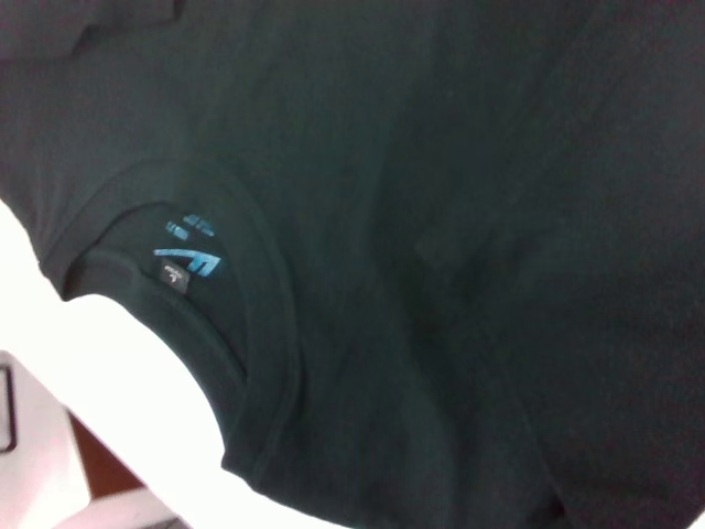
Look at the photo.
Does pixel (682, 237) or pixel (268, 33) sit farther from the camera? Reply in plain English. Pixel (268, 33), it's more distant.
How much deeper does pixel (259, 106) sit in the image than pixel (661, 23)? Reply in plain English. It's 0.095 m deeper.
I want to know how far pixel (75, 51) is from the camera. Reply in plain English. Around 0.403 m.
